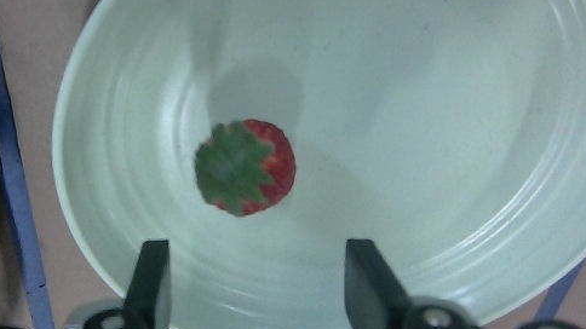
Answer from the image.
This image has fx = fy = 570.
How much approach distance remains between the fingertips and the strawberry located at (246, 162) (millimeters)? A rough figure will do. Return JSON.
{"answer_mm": 39}
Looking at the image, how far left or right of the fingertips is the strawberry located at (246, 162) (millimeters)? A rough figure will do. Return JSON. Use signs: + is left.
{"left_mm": 3}
